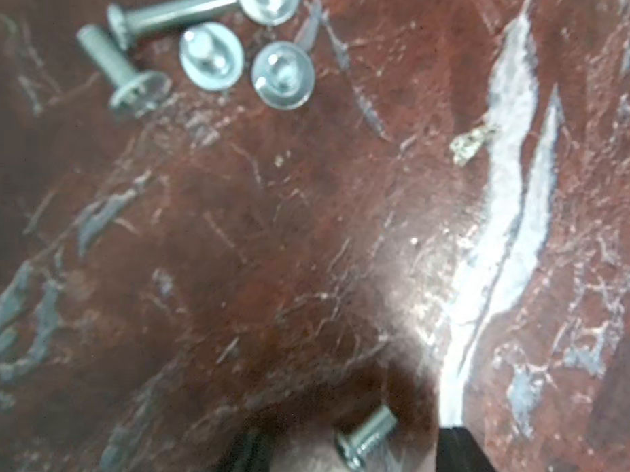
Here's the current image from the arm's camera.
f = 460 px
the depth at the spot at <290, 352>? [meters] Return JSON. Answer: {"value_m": 0.100}
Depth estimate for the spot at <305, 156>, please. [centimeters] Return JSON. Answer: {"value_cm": 9.2}
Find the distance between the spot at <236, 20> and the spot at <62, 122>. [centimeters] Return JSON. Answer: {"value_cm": 3.7}
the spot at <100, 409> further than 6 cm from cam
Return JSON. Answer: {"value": true}
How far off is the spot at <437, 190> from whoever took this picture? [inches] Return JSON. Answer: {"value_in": 3.8}
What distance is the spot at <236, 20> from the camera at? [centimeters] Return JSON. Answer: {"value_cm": 8.6}
